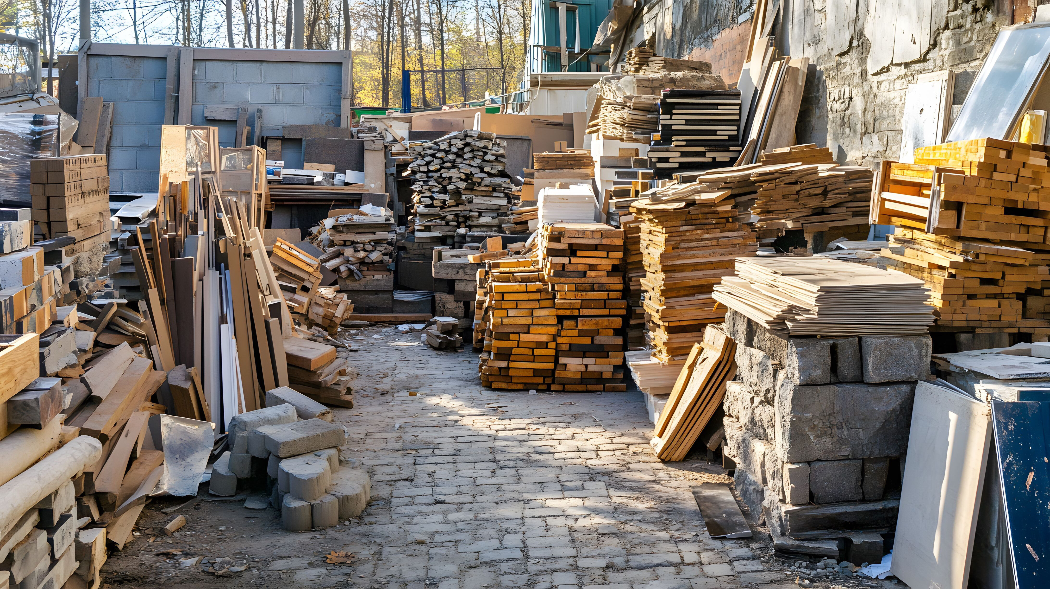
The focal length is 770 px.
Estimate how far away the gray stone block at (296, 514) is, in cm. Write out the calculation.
Endpoints: (288, 493), (288, 530)
Physical size ≈ 24.4 cm
Size in the image = 530 − 493 = 37 px
Distance = focal length × physical size / size in the image = 770 × 24.4 / 37 = 507.8 cm
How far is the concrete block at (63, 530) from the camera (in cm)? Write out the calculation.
Endpoints: (75, 508), (55, 558)
Physical size ≈ 28.0 cm
Size in the image = √((75 − 55)² + (558 − 508)²) = 54 px
Distance = focal length × physical size / size in the image = 770 × 28.0 / 54 = 399.3 cm
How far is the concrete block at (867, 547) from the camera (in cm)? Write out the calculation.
Endpoints: (847, 551), (883, 551)
Physical size ≈ 21.3 cm
Size in the image = 883 − 847 = 36 px
Distance = focal length × physical size / size in the image = 770 × 21.3 / 36 = 455.6 cm
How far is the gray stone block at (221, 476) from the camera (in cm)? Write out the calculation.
Endpoints: (226, 451), (222, 496)
Physical size ≈ 33.4 cm
Size in the image = √((226 − 222)² + (496 − 451)²) = 45 px
Distance = focal length × physical size / size in the image = 770 × 33.4 / 45 = 571.5 cm
